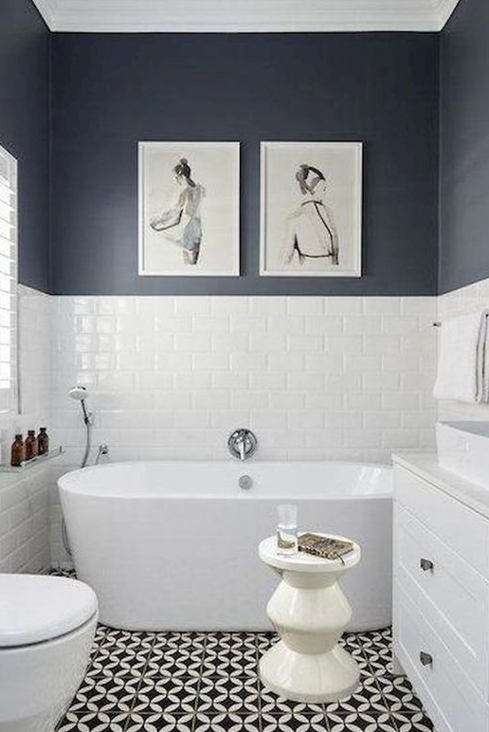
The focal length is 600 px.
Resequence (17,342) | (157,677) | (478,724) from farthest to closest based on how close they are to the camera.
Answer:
(17,342) → (157,677) → (478,724)

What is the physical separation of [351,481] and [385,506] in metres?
0.76

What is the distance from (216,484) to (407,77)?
270cm

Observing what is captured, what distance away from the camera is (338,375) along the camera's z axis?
3.64 m

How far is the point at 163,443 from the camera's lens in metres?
3.64

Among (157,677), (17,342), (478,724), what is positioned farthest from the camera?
(17,342)

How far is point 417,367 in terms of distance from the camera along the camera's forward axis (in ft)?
11.9

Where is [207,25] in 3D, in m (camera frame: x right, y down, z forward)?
(-0.22, -2.02, 3.56)

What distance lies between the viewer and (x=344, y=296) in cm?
363

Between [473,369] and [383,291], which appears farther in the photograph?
[383,291]

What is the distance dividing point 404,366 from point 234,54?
214 centimetres

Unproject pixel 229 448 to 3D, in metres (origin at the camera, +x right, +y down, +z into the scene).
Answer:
(-0.09, 0.50, 3.61)

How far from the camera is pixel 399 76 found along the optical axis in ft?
11.8

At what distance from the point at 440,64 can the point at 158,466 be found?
9.63 ft

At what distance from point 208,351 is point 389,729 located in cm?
220

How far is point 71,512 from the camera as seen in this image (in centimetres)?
283

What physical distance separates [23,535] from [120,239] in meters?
1.78

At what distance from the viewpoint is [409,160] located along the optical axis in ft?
11.9

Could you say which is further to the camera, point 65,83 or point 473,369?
point 65,83

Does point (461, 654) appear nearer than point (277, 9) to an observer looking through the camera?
Yes

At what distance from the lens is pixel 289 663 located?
7.72 ft

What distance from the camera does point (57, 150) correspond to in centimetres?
364

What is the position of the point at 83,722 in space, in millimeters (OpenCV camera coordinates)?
(-575, 1277, 2132)
